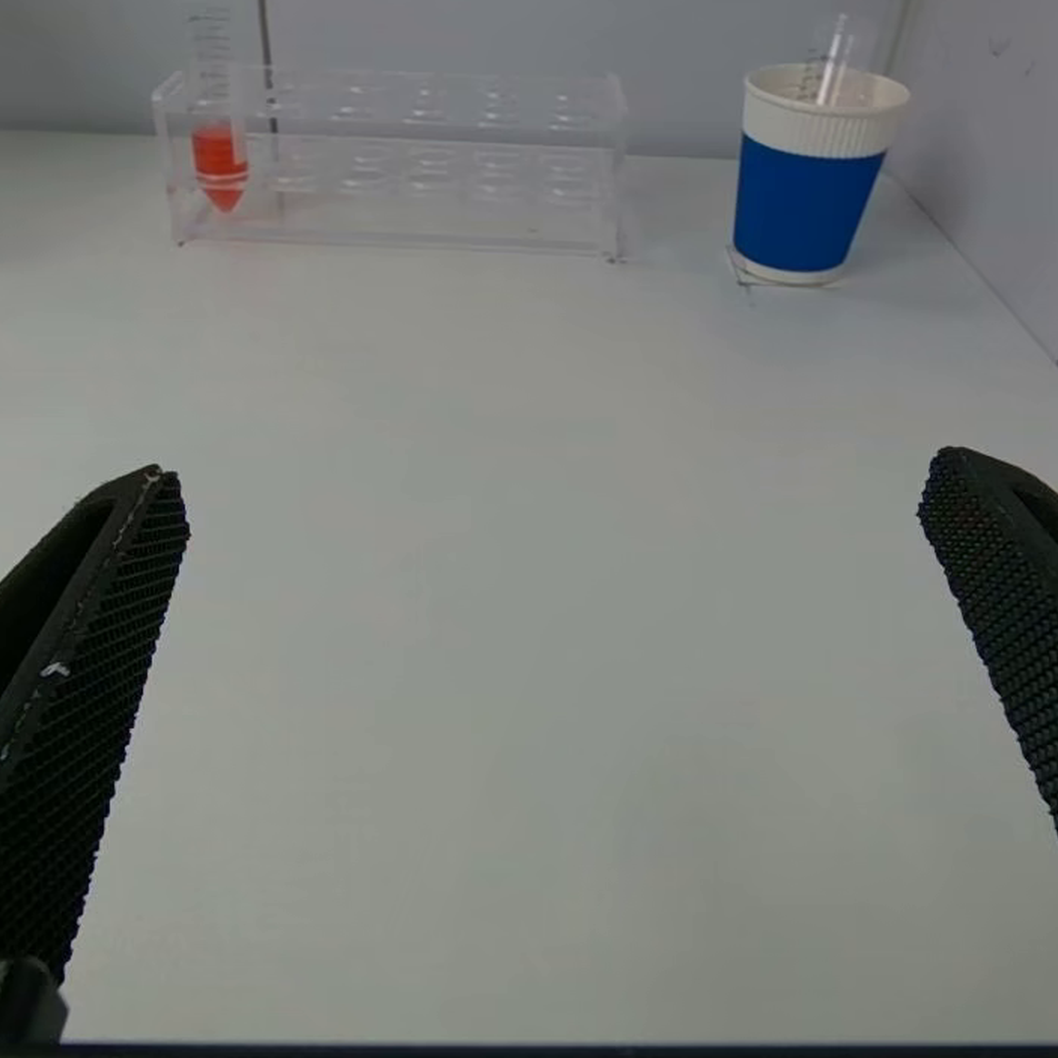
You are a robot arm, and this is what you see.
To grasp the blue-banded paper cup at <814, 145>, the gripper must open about 6.3 centimetres.
